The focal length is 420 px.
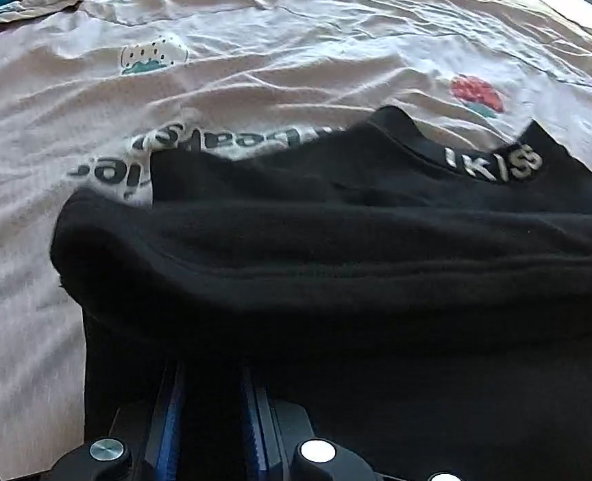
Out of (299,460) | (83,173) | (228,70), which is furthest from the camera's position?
(228,70)

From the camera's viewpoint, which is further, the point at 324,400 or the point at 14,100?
the point at 14,100

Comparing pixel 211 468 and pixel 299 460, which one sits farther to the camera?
pixel 211 468

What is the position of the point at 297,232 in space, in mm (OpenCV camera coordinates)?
(1, -3, 140)

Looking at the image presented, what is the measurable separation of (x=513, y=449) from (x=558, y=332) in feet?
0.20

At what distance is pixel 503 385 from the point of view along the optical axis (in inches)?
5.20

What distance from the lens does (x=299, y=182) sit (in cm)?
19.9

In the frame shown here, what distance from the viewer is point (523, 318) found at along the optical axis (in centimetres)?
14.7

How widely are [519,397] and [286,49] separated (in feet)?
1.06

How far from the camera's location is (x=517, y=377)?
0.443 feet

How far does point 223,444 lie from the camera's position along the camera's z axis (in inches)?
4.19

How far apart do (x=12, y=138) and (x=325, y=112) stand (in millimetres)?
216

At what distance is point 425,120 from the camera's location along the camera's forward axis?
0.30 m

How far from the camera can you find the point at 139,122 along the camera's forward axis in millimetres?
249

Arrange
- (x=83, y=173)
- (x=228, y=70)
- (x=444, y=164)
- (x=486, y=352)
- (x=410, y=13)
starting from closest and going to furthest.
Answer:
(x=486, y=352)
(x=83, y=173)
(x=444, y=164)
(x=228, y=70)
(x=410, y=13)

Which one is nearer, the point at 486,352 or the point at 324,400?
the point at 324,400

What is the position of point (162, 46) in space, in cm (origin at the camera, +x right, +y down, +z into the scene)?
(-10.7, -16.9, 32.5)

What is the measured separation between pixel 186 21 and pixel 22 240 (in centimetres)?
30.5

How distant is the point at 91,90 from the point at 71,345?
0.21 metres

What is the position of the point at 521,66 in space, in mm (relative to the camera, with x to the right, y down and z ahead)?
(279, -206, 423)

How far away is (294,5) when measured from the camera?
43.2 cm

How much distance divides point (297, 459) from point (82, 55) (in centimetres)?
36.3

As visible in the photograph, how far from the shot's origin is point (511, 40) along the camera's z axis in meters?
0.48
